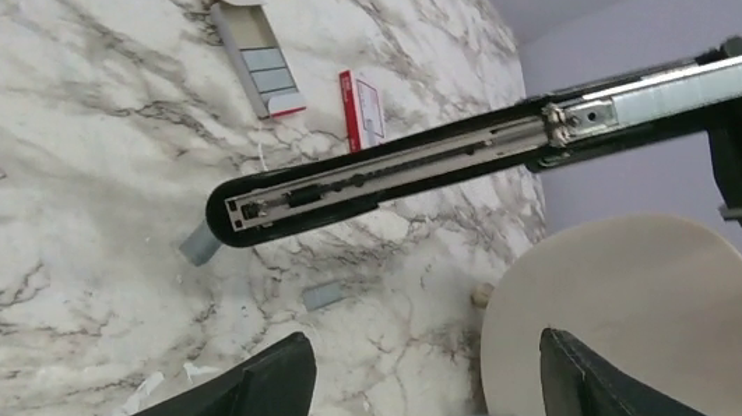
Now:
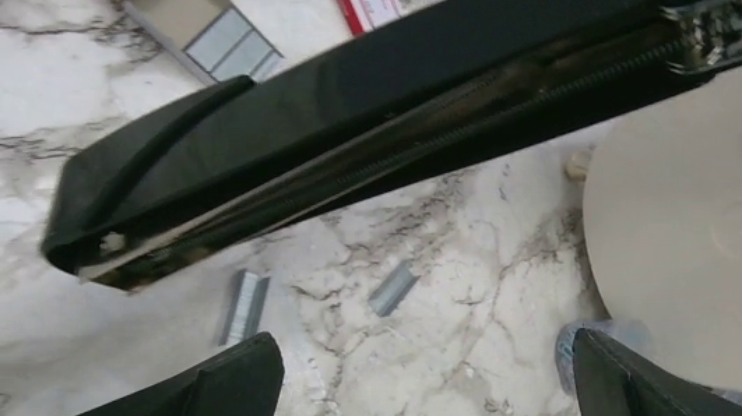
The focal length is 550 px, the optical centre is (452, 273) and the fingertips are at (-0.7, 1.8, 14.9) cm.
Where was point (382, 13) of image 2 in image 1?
[370, 111]
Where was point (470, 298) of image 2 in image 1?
[380, 344]
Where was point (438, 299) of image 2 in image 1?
[355, 327]
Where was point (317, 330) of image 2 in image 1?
[257, 288]
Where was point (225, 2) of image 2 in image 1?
[273, 43]
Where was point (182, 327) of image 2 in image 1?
[157, 217]
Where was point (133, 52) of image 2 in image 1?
[203, 34]
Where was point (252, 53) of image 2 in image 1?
[280, 79]
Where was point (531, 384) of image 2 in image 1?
out of view
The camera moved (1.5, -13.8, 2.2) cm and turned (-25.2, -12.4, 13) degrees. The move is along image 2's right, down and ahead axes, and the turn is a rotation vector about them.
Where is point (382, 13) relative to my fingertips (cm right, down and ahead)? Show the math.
Same point in image 1: (370, 111)
Lens distortion: small
Corrected for the turn = (370, 111) rotated by (25.2, 12.4, -13) degrees = (410, -190)
Disparity in y = -190 - 13 = -203 px
Pixels from centre = -190 - 273 = -463 px
Depth = (focal length · move down - pixels from centre · move ahead) / disparity = (550 · (-13.8) - (-463) · 2.2) / (-203) = (-7590 - (-1018.6)) / (-203) = -6571.4 / (-203) = 32.4 cm
Right of the camera ≈ -4.2 cm
Down from the camera ≈ -15.5 cm
Offset = (right, down, depth) - fingertips = (-4.2, -15.5, 32.4) - (-0.7, 1.8, 14.9) = (-3.5, -17.3, 17.5) cm
If I closed now, would that point be between the fingertips? no
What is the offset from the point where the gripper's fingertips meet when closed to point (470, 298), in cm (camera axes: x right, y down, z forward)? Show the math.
Same point in image 1: (380, 344)
Lens distortion: small
Corrected for the turn = (380, 344) rotated by (25.2, 12.4, -13) degrees = (490, 98)
Disparity in y = 98 - 298 = -200 px
Pixels from centre = 98 - 273 = -175 px
Depth = (focal length · move down - pixels from centre · move ahead) / disparity = (550 · (-13.8) - (-175) · 2.2) / (-200) = (-7590 - (-385)) / (-200) = -7205 / (-200) = 36.0 cm
Right of the camera = (x - centre x) · depth / focal length = (470 - 452) · 36.0 / 550 = 1.2 cm
Down from the camera = (y - centre y) · depth / focal length = (298 - 273) · 36.0 / 550 = 1.6 cm
Offset = (right, down, depth) - fingertips = (1.2, 1.6, 36.0) - (-0.7, 1.8, 14.9) = (1.9, -0.2, 21.1) cm
If I closed now, would that point be between the fingertips? no
